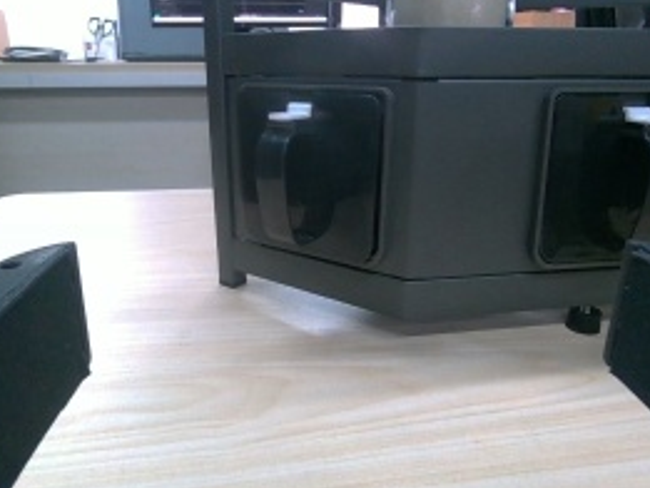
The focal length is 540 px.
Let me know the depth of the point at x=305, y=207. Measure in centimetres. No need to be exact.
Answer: 21 centimetres
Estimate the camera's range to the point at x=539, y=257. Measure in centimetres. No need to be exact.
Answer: 22 centimetres
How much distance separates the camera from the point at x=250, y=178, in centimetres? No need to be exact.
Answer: 24 centimetres
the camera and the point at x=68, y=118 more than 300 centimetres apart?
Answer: no
